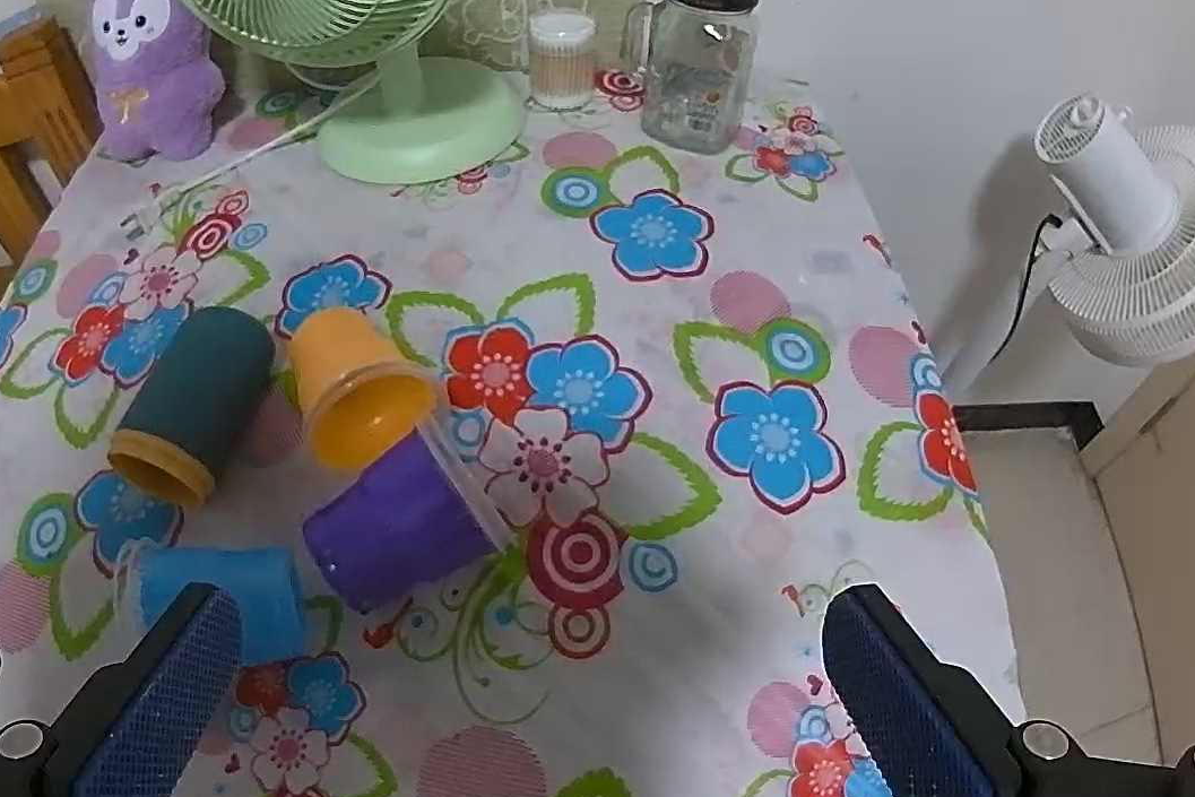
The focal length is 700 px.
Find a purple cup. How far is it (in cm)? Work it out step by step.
Position in the image: (415, 518)
Endpoints: (362, 474), (434, 580)
Size in the image = √((434 - 362)² + (580 - 474)²) = 128 px
True size ≈ 5.7 cm
Distance from the camera = focal length × true size / size in the image = 700 × 5.7 / 128 = 31.2 cm
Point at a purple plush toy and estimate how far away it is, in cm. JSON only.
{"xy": [157, 74], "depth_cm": 48.4}
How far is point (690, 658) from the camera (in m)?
0.306
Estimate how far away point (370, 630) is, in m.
0.318
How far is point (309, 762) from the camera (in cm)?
27.9
